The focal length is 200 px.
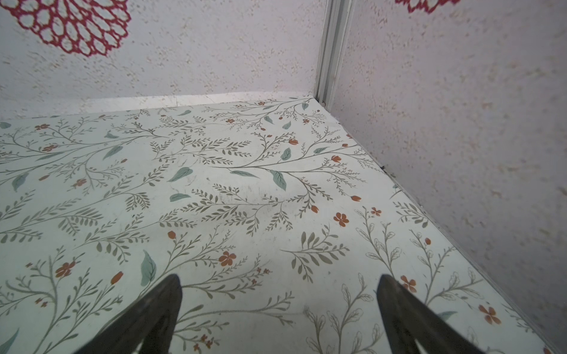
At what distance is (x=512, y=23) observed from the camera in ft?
0.615

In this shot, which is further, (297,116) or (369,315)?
(297,116)

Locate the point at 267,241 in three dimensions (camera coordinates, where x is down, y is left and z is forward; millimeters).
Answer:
(63, 16, 213)

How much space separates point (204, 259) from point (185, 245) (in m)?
0.026

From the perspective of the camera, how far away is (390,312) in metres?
0.088

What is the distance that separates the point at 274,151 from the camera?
1.088 feet

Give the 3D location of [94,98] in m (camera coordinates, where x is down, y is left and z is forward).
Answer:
(-0.151, 0.388, 0.402)

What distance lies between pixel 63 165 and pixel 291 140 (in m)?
0.331

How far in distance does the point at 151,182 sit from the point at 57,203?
0.095 meters

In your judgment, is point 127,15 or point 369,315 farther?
point 127,15

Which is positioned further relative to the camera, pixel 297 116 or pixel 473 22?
pixel 297 116

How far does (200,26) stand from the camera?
0.383 metres

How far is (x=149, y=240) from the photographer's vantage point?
0.201 m

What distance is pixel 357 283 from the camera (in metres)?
0.190

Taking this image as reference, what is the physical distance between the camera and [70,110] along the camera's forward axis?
0.391m

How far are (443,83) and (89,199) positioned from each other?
450 mm

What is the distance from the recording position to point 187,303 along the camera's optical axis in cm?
16.6
